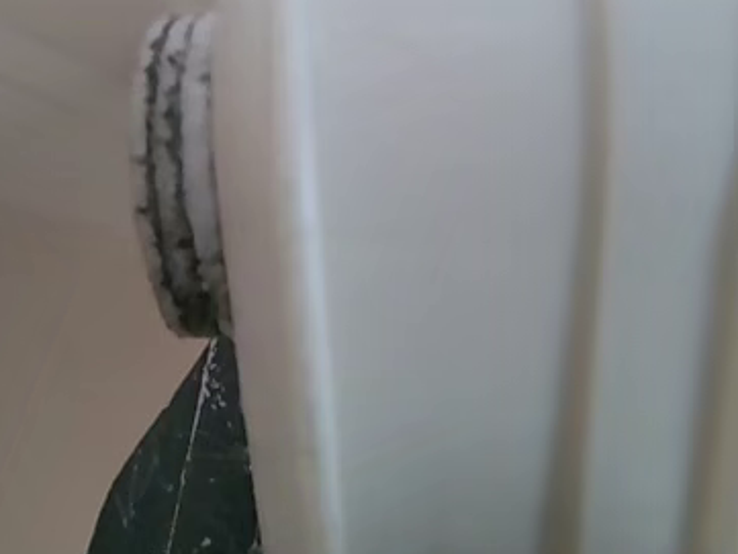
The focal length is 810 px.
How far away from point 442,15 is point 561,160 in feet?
0.043

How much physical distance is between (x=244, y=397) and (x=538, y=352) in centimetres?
2.1

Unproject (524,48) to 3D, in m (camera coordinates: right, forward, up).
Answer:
(0.011, 0.056, 0.016)

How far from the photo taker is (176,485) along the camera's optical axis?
0.066m

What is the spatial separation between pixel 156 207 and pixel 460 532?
3.3cm

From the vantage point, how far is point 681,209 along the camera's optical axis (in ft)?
0.186

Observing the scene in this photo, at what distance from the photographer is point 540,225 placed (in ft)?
0.186

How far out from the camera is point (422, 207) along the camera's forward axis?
0.056 meters

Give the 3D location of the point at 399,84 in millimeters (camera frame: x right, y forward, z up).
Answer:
(2, 55, 13)

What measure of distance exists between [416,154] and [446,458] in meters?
0.021

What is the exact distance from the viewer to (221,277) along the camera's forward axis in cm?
6.0

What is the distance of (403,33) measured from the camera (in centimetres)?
5.6

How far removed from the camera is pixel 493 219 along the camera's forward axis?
0.056 m

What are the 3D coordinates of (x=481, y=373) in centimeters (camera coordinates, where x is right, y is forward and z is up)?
(0.8, 5.7, -0.7)

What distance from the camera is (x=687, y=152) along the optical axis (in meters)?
0.056

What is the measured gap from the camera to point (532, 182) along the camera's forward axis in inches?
2.21
